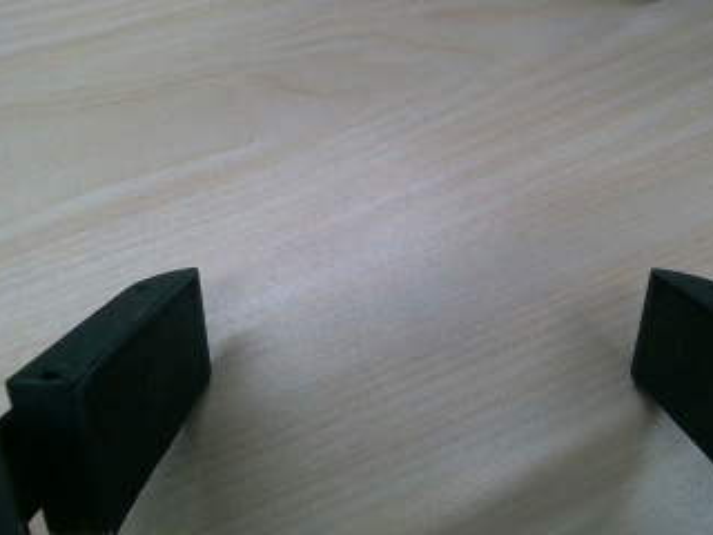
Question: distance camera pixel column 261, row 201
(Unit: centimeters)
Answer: 12.5 cm

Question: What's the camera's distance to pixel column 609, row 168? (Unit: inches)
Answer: 5.0 in

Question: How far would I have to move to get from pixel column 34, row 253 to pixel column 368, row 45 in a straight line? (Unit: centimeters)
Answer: 10.9 cm

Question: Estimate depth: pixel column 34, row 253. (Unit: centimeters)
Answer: 11.9 cm

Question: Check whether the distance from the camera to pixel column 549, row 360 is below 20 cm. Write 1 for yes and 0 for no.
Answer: 1

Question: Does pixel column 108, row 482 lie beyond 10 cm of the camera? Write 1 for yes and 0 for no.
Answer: 0

